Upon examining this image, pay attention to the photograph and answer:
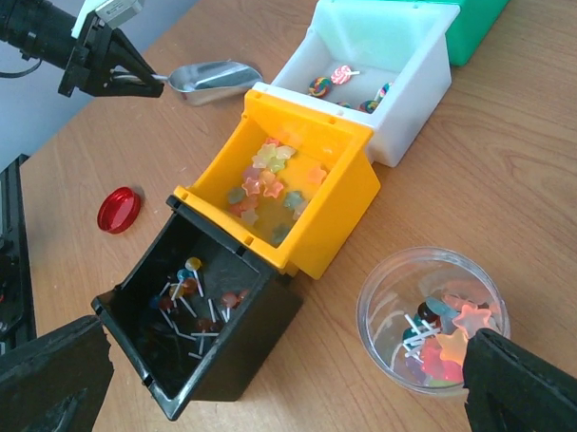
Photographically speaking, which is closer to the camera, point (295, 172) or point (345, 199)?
point (345, 199)

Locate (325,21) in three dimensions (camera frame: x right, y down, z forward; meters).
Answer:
(0.038, -0.199, 0.376)

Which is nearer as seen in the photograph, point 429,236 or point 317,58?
point 429,236

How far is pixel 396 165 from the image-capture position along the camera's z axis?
0.335 m

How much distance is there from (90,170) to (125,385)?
34.7 centimetres

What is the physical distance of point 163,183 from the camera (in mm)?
475

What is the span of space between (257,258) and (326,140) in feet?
0.394

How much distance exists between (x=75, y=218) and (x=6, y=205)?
0.755ft

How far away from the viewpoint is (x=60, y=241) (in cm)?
52.5

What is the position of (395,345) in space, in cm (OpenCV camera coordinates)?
(7.5, 9.0, 26.0)

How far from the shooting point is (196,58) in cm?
57.8

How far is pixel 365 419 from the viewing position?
0.260 m

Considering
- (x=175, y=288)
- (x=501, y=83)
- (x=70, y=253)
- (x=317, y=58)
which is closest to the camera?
(x=501, y=83)

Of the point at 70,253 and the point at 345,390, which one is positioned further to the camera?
the point at 70,253

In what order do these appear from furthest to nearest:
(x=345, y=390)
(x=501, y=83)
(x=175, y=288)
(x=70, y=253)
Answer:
(x=70, y=253), (x=175, y=288), (x=501, y=83), (x=345, y=390)

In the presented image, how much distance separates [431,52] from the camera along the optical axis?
0.912ft

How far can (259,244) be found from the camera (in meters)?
0.268

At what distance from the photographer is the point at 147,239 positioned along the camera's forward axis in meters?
0.443

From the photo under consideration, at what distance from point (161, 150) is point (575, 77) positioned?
459mm

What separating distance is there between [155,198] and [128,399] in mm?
229

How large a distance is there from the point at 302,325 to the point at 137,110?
0.455 m

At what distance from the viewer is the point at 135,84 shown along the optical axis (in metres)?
0.440

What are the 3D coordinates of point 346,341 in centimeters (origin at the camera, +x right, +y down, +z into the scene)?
(4.5, 9.7, 28.8)
